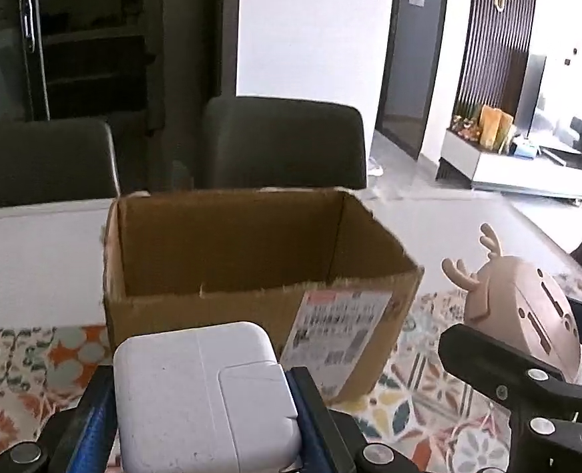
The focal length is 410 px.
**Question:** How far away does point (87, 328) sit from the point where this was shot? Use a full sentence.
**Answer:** In this image, the depth of point (87, 328) is roughly 0.404 m.

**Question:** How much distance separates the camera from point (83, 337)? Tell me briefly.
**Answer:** By my estimate, point (83, 337) is 0.391 m from the camera.

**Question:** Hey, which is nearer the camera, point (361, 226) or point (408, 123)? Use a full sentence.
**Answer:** For point (361, 226) versus point (408, 123), closer to the camera is point (361, 226).

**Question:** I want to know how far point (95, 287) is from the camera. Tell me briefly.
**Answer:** The image puts point (95, 287) at a depth of 0.460 m.

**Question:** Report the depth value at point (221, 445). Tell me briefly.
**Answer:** Measured from the camera, point (221, 445) is 0.086 m away.

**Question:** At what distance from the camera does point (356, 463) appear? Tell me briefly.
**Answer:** From the lens, point (356, 463) is about 0.076 m away.

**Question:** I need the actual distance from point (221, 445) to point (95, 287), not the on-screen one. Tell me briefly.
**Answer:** The distance from point (221, 445) to point (95, 287) is 0.436 m.

